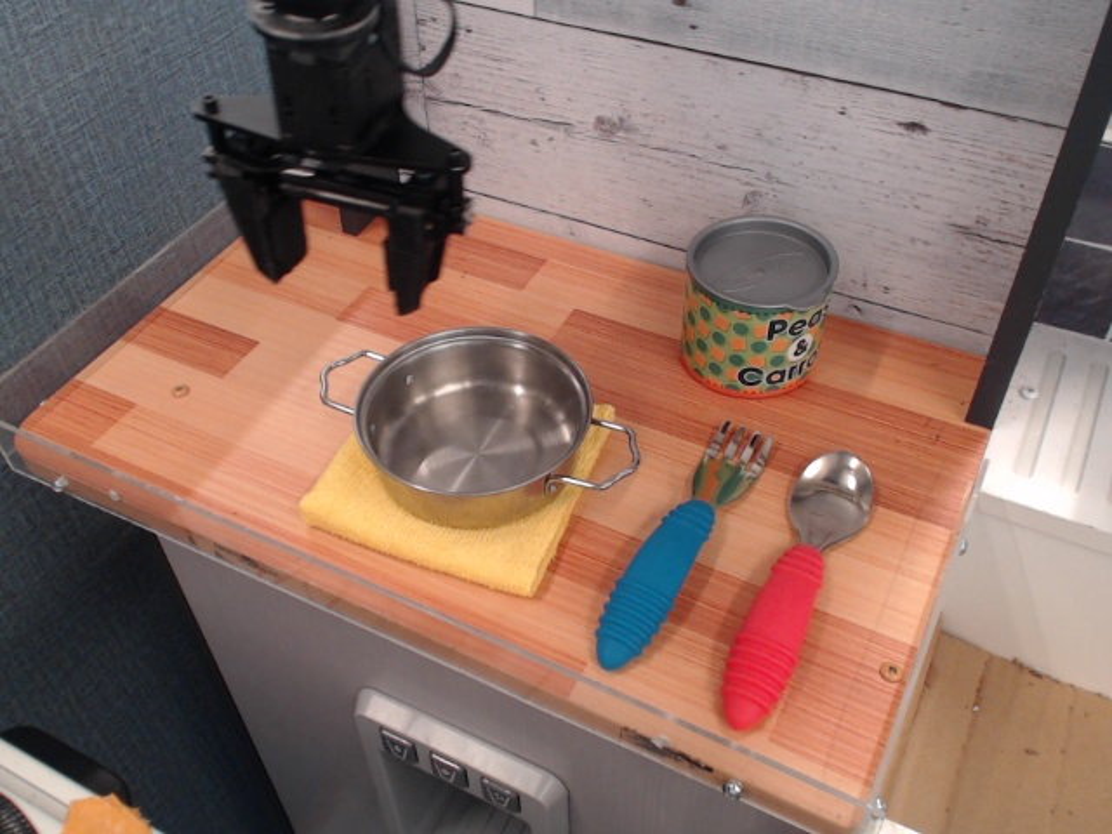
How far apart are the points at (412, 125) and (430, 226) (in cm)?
3.7
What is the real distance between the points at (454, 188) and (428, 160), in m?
0.014
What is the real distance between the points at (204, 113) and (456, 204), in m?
0.095
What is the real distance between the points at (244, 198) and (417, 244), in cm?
6.7
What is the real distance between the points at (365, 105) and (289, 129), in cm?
2.7
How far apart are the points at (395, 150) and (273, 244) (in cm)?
7.1
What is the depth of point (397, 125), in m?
0.373
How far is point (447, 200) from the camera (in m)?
0.371
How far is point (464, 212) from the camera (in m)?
0.373
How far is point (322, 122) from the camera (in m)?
0.352
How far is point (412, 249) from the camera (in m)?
0.375
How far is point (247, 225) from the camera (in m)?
0.391
